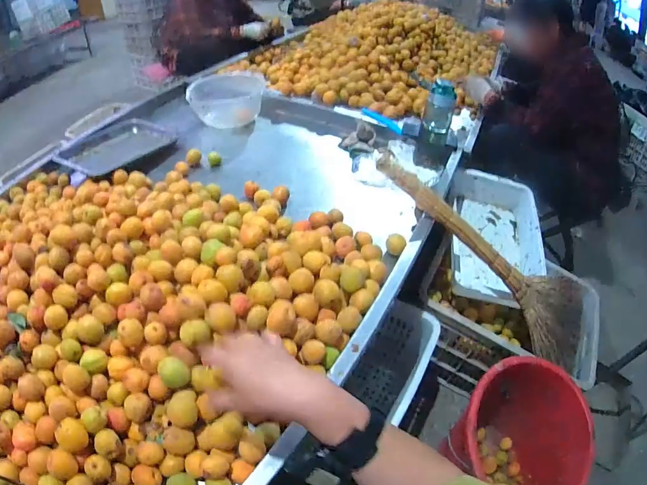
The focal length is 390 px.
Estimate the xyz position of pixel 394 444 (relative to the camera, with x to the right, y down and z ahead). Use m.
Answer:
(0.078, 0.184, 0.332)

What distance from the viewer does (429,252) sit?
1.007 meters

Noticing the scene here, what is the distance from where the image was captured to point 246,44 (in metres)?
1.670

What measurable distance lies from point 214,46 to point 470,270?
1454 millimetres

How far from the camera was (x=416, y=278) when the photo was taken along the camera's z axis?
94.8 centimetres

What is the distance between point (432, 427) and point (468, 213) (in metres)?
0.591

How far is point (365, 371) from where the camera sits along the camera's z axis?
42.07 inches

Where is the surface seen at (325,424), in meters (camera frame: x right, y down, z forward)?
(0.009, 0.161, 0.328)

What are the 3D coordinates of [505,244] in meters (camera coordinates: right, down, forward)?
(0.532, -0.003, 1.043)

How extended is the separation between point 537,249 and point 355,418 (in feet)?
2.737

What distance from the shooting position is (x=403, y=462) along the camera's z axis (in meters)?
0.325

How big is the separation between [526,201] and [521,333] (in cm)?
37.0

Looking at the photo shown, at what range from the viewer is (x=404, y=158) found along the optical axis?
1.015 meters

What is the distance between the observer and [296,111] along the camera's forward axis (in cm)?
117.6

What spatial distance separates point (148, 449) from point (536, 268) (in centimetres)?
95.8

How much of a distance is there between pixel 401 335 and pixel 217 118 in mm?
781

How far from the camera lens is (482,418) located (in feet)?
4.794

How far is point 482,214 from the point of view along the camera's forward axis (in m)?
1.082
